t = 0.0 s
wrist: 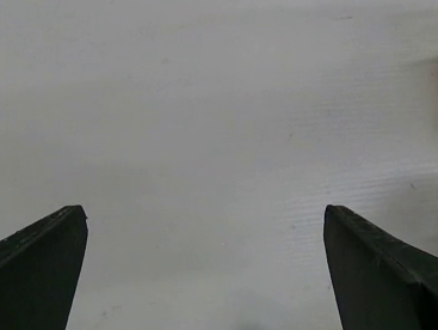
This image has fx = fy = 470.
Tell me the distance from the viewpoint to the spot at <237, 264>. 31.4 centimeters
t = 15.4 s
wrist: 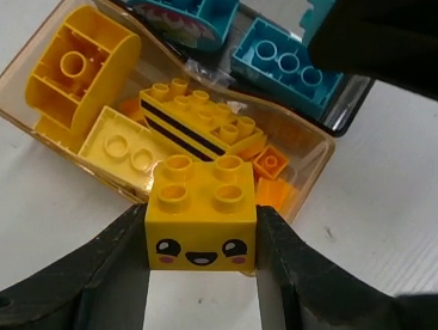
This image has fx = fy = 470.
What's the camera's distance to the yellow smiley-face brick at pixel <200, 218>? 13.0 centimeters
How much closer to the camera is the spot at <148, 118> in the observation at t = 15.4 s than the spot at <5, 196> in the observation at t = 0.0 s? 8.2 centimeters
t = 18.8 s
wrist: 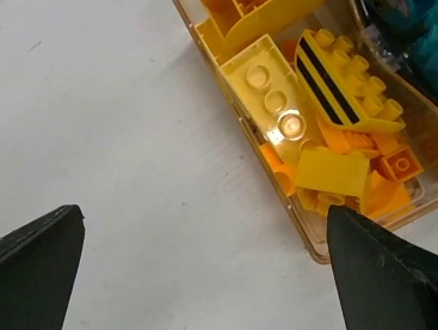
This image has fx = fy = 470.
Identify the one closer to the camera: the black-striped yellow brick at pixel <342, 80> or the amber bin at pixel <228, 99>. the black-striped yellow brick
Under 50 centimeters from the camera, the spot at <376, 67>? yes
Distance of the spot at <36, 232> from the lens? 11.8 centimeters
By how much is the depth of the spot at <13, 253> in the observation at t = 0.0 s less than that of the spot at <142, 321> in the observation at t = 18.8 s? 16.5 centimeters
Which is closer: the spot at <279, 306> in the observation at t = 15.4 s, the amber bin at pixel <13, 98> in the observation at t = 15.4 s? the spot at <279, 306> in the observation at t = 15.4 s
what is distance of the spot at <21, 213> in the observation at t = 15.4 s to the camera 27.8 centimeters
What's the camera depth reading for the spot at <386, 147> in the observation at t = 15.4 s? 30.0 centimeters
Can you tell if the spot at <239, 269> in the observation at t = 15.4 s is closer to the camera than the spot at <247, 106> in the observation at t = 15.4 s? yes
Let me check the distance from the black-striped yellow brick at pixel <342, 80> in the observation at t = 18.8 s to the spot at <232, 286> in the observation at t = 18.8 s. 12.7 centimeters
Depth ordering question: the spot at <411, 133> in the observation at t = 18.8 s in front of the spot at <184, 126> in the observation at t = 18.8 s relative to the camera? yes
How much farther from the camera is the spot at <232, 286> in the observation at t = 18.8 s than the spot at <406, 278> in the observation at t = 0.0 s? 17.8 centimeters
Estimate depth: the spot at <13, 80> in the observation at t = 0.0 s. 37.4 centimeters
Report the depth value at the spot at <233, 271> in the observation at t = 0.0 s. 31.2 centimeters
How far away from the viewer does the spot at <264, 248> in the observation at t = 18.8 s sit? 26.6 centimeters
